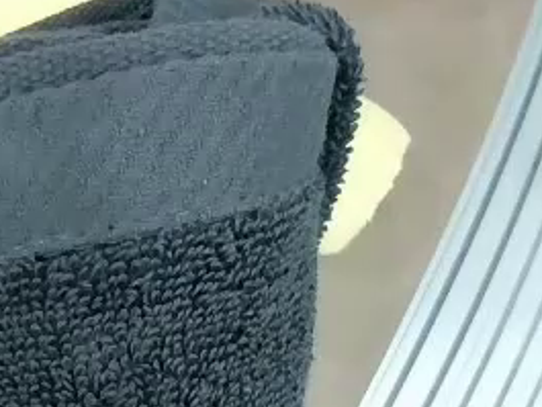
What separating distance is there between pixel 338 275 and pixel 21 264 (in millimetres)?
331

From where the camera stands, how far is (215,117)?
0.082 meters

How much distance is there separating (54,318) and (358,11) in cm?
37.3

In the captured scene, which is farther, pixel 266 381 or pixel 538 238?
pixel 538 238

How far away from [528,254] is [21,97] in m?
0.580

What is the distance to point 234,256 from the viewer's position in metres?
0.086

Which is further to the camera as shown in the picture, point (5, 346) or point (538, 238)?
point (538, 238)

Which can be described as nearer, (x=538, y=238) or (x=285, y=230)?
(x=285, y=230)

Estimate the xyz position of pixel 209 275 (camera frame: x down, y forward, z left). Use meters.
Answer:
(0.008, 0.085, 0.007)

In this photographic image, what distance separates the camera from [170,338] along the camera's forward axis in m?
0.085

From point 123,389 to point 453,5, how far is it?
40.6cm

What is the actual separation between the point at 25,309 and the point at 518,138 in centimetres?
58.6

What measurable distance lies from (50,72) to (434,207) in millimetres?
364

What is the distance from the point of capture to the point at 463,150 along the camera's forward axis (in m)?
0.431

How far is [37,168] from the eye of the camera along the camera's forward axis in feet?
0.259

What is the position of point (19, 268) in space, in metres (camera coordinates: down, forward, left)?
(0.007, 0.080, 0.028)

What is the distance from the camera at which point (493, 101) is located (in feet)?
1.443

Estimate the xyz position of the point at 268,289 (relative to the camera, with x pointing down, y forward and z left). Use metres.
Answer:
(0.010, 0.090, 0.000)

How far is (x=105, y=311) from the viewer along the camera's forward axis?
8.2 centimetres

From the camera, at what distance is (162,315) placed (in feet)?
0.276

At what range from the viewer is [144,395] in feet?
0.281
